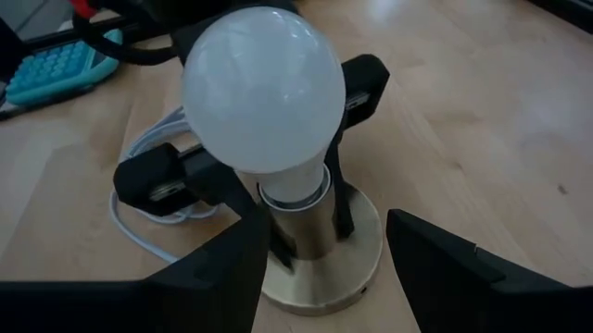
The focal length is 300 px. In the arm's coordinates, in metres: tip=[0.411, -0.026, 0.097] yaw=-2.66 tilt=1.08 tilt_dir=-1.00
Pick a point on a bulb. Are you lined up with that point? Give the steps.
Bulb: at (264, 88)
Going straight down, the gripper lands at: (342, 300)
Error right in the picture ≈ -0.014 m
Error up in the picture ≈ 0.023 m
Picture right, in the arm's axes = (cos(yaw), sin(yaw)) = (cos(-2.66), sin(-2.66)) = (-0.886, -0.463)
Picture up, in the arm's axes = (-sin(yaw), cos(yaw)) = (0.463, -0.886)
Move = error right * picture right + error up * picture up = -0.014 * (-0.886, -0.463) + 0.023 * (0.463, -0.886) = (0.023, -0.014) m
New position = tip + move = (0.411, -0.026) + (0.023, -0.014) = (0.434, -0.040) m
Length of the move = sqrt(0.023^2 + (-0.014)^2) = 0.027 m
Lined up (within 0.02 m)? 0.027 >= 0.02, so no
